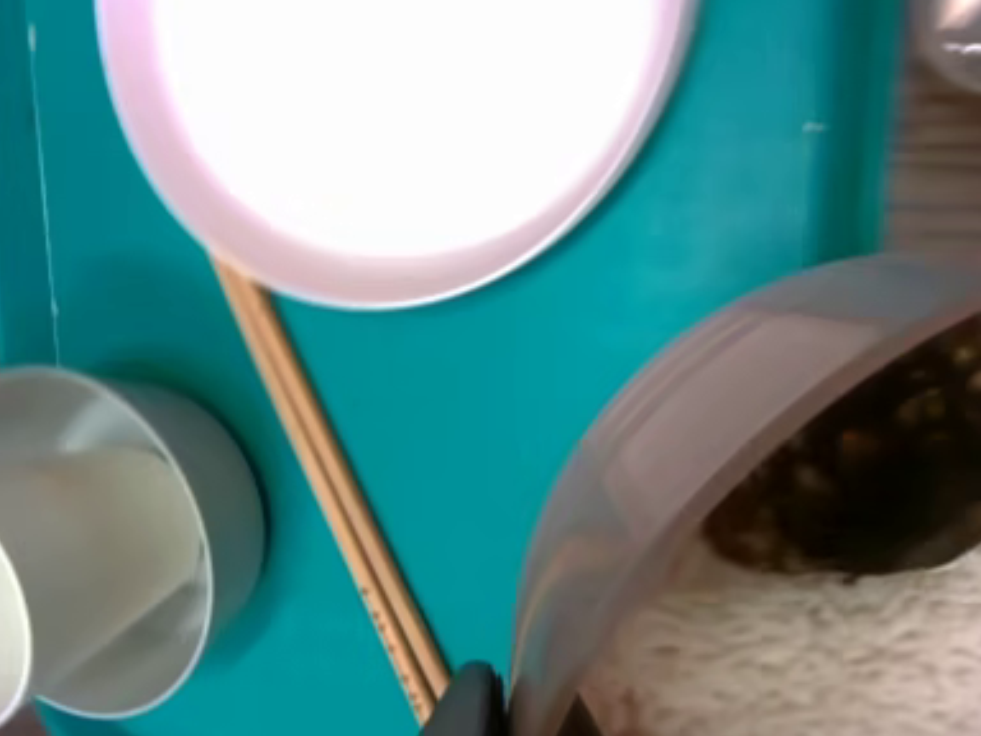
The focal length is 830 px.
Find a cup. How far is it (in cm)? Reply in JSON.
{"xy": [8, 560], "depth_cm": 22.0}
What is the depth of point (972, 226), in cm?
21.8
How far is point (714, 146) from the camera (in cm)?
23.2
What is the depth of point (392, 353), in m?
0.274
